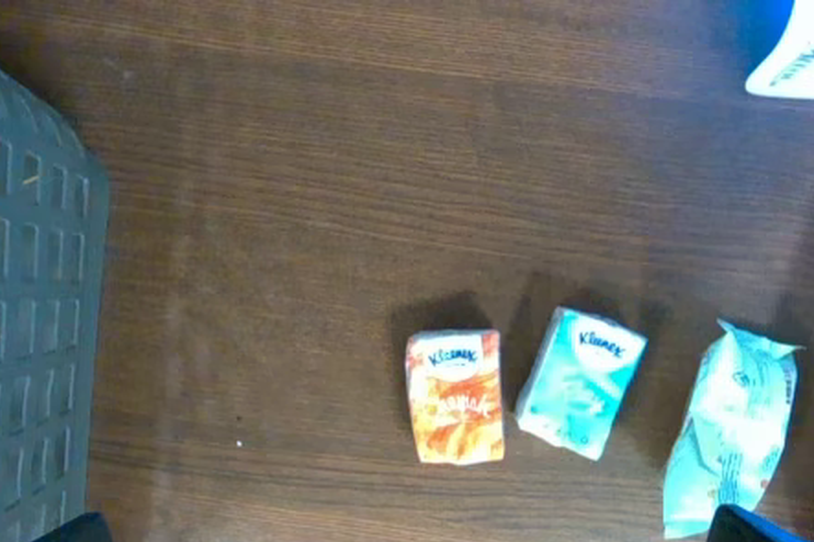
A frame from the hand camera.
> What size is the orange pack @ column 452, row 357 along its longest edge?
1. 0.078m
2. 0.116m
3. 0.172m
1.
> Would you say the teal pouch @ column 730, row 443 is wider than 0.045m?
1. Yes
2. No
1.
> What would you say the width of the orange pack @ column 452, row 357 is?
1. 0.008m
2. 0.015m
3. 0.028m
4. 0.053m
4.
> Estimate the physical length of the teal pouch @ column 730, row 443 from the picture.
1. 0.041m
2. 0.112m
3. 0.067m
2.
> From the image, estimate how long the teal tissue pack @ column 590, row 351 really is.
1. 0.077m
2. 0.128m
1.
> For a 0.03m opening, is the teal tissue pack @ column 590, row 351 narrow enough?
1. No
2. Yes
1.
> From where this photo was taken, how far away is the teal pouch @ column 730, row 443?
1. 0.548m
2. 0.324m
2.
